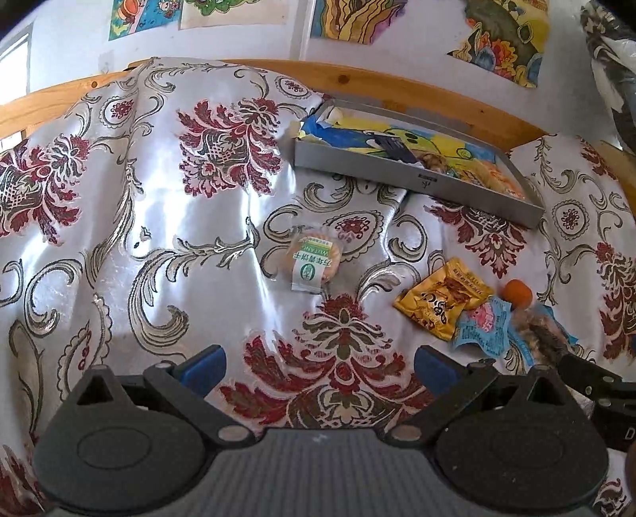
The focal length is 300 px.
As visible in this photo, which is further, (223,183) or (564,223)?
(564,223)

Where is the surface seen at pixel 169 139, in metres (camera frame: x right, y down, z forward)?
(-0.168, -0.151, 0.270)

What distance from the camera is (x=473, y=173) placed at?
40.0 centimetres

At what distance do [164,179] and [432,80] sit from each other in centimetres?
56.8

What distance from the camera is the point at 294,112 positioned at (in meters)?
0.385

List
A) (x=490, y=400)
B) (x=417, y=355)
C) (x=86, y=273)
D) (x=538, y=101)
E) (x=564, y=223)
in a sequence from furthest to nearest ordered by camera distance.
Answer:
(x=538, y=101)
(x=564, y=223)
(x=86, y=273)
(x=417, y=355)
(x=490, y=400)

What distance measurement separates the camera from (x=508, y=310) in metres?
0.270

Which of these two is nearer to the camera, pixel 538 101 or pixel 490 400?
pixel 490 400

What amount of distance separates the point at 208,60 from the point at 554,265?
1.969ft

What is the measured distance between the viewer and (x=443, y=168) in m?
0.357

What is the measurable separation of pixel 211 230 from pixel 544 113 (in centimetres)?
76.8

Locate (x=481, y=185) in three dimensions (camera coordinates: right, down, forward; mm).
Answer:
(232, -131, 365)

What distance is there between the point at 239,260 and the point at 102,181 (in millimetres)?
189

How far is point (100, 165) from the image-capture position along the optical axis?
250 millimetres

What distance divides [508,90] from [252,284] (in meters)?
0.690

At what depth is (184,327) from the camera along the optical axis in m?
0.202

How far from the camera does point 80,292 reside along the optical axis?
18.2 cm

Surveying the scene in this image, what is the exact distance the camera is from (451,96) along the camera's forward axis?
46.0cm

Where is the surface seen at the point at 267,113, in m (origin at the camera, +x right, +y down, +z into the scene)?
(-0.074, -0.224, 0.358)

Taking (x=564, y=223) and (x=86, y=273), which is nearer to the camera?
(x=86, y=273)

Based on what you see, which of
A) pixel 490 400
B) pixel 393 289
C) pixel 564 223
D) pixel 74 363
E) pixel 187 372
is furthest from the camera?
pixel 564 223

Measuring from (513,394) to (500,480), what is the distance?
45 mm

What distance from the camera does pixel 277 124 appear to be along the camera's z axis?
35.9 centimetres
